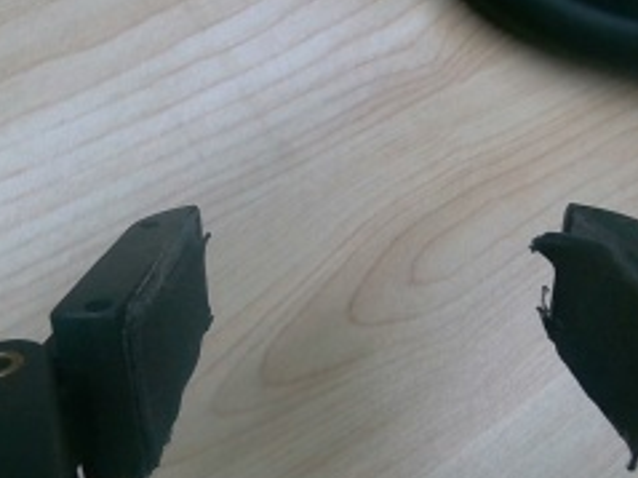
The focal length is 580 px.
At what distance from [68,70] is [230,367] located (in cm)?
10.1

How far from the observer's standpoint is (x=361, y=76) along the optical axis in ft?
0.61

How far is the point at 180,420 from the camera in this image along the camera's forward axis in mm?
154

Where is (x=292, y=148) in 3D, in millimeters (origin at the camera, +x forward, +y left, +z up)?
(177, 8, 27)

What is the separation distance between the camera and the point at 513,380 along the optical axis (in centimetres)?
16.3

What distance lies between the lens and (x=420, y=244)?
17.2 centimetres

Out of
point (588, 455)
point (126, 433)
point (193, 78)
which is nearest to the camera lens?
point (126, 433)

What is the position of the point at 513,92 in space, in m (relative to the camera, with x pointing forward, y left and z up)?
(0.188, -0.064, 0.048)

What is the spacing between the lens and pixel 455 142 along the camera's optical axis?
0.18 meters

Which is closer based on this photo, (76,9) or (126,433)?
(126,433)

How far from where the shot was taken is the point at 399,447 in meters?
0.16

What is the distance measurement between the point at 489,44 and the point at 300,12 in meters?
0.06

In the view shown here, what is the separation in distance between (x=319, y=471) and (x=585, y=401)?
0.261 ft

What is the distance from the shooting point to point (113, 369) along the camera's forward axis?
75mm

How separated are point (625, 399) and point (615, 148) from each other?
0.12 meters

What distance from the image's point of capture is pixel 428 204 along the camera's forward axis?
6.91 inches

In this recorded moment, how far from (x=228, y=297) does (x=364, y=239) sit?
43 millimetres

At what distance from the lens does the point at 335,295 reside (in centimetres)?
16.6

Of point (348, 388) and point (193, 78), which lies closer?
point (348, 388)

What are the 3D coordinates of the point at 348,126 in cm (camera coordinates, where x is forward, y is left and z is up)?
(18.0, -0.9, 3.4)

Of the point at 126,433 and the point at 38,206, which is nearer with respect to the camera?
the point at 126,433

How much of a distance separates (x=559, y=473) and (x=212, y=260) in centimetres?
11.5

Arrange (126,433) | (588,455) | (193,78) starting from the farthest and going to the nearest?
1. (193,78)
2. (588,455)
3. (126,433)
